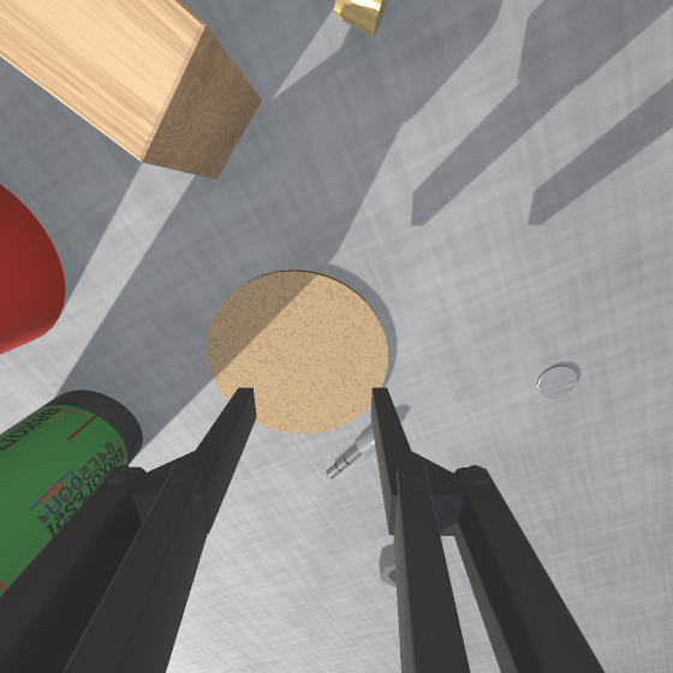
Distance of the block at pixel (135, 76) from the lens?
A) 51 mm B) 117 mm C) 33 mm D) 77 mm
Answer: D
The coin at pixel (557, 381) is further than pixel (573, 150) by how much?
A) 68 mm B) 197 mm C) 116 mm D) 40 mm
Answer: D
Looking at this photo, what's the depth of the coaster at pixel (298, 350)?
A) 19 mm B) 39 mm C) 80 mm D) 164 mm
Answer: D
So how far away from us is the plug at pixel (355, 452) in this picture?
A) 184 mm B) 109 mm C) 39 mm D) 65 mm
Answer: A
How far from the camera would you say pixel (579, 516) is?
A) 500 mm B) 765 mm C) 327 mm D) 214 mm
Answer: D
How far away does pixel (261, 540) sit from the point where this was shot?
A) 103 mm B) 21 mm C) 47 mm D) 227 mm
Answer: D
